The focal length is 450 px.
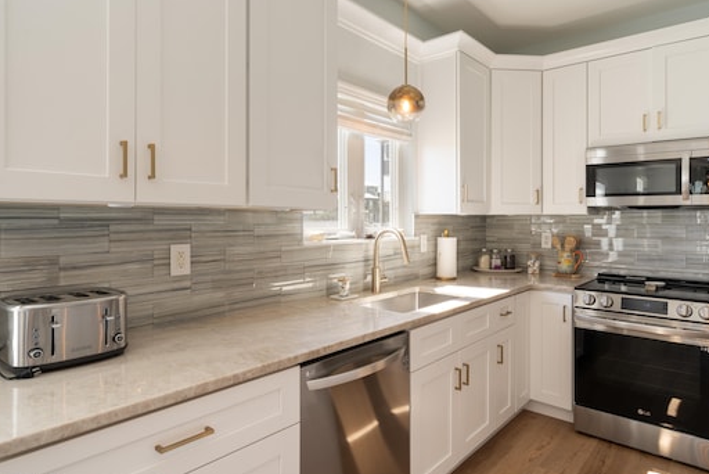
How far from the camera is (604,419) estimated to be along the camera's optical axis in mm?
2619

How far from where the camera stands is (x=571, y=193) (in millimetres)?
3061

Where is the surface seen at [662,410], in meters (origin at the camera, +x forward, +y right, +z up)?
(2.41, 1.68, -0.94)

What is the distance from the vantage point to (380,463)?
1.76m

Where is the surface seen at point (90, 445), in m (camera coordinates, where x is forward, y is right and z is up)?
(0.99, -0.55, -0.44)

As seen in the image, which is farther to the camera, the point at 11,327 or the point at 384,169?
the point at 384,169

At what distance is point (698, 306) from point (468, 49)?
1990 mm

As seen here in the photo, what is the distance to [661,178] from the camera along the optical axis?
2.65 metres

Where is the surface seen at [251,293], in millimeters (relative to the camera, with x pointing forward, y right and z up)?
(2033, -454, -245)

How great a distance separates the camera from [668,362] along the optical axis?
238 centimetres

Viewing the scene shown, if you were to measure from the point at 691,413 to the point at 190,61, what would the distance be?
113 inches

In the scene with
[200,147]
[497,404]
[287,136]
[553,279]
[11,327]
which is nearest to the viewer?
[11,327]

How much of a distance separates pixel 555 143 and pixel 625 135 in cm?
44

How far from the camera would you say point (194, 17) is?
1442mm

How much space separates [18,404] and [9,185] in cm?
51

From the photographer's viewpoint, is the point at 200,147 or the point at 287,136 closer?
the point at 200,147

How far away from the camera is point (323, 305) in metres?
2.14

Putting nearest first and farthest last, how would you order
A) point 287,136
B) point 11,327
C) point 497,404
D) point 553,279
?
point 11,327, point 287,136, point 497,404, point 553,279

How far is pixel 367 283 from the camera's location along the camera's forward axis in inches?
103

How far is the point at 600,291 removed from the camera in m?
2.60

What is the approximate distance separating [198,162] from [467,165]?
1.91 meters

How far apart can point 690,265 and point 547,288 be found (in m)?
0.97

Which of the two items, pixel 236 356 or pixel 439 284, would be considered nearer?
pixel 236 356
